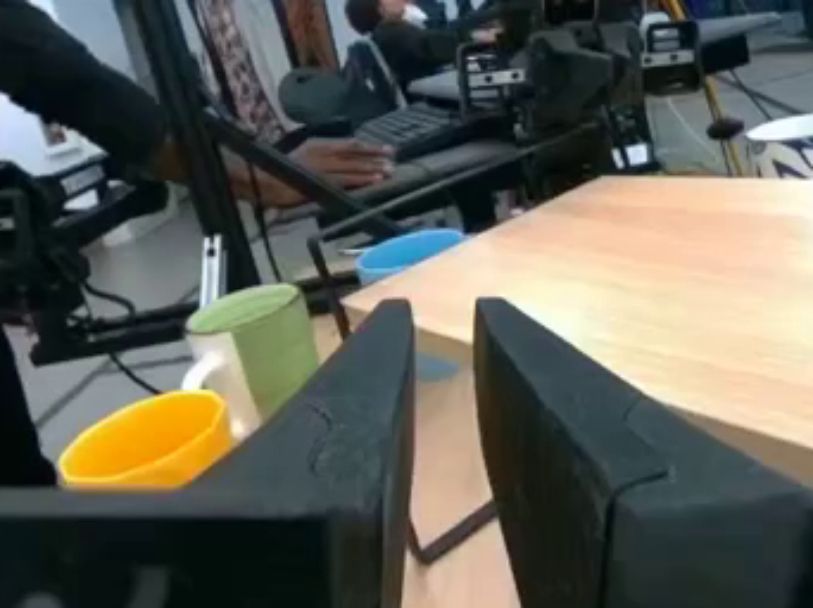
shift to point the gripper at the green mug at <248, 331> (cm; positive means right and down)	-10, +21
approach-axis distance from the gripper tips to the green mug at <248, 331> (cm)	36
